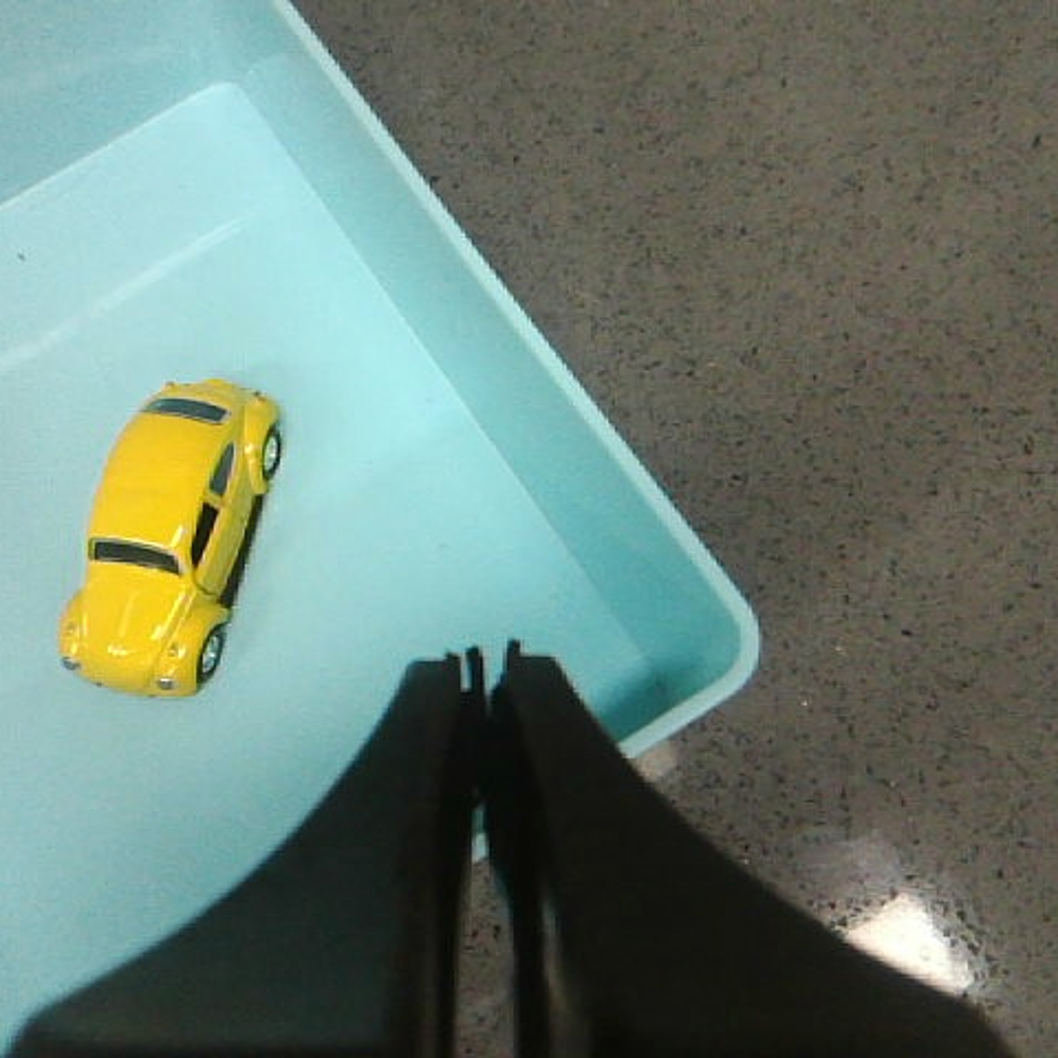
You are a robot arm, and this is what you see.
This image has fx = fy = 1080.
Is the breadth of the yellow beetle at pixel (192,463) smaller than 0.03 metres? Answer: Nope.
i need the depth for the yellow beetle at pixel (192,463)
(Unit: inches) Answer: 12.9 inches, roughly.
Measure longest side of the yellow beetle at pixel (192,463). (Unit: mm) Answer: My estimate is 102 millimetres.
